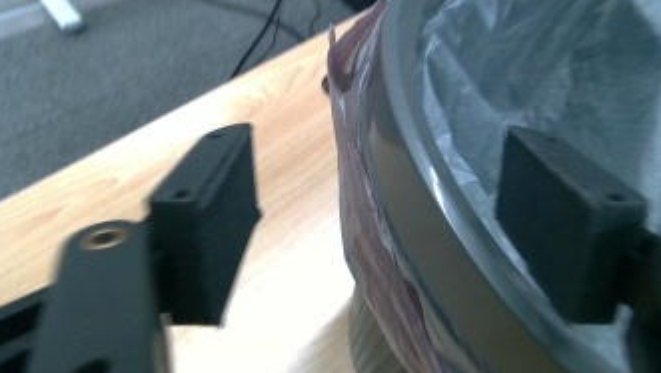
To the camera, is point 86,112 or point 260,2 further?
point 260,2

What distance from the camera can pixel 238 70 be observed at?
1388mm

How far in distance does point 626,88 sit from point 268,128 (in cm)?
33.4

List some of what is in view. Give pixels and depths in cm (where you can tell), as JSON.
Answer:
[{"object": "bag", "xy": [632, 60], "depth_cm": 22.0}, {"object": "ring", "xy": [400, 50]}]

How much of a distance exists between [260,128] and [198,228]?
40.1 cm

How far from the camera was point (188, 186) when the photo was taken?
3.14 inches

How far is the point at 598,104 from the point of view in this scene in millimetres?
227

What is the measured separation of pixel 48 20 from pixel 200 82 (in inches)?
22.19

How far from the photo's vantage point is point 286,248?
39.5 cm

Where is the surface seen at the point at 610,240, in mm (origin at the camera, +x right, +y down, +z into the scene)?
(49, 9, 73)

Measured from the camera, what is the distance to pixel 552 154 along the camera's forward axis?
0.090 m

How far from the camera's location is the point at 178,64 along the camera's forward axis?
137.8 centimetres

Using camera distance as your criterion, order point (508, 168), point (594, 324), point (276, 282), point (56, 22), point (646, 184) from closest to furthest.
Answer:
1. point (594, 324)
2. point (508, 168)
3. point (646, 184)
4. point (276, 282)
5. point (56, 22)

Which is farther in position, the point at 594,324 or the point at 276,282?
the point at 276,282

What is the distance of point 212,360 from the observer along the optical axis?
34.1 cm

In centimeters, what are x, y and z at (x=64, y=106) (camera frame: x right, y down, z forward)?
(-74.5, -22.6, 124.4)

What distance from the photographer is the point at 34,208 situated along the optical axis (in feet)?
1.302

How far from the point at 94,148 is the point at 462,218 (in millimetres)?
1272
